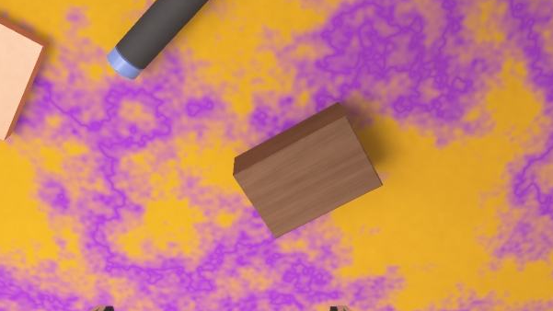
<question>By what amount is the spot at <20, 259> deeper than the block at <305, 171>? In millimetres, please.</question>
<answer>47 millimetres</answer>
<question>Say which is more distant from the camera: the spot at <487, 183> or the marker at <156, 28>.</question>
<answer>The spot at <487, 183></answer>
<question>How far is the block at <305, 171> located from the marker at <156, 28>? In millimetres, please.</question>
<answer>111 millimetres</answer>
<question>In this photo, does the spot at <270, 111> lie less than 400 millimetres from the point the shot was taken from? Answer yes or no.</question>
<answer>Yes</answer>
